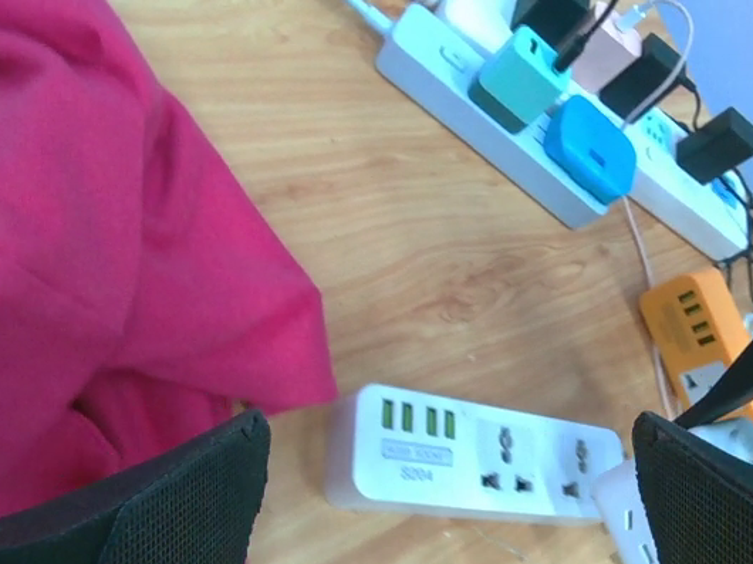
In an unaltered print of this photo, which half, left or right, should you tell a friend to check for the teal adapter at pixel (x=516, y=88)? Answer: right
To drag a selection box from the center of the teal adapter at pixel (x=516, y=88) to the center of the white adapter at pixel (x=432, y=455) in top-origin pixel coordinates, would the y displacement be positive or negative? Answer: positive
If you convert top-origin pixel y to y-up coordinates using y' = height - y, which has the smaller y', the teal adapter at pixel (x=516, y=88) or the white adapter at pixel (x=432, y=455)? Answer: the white adapter
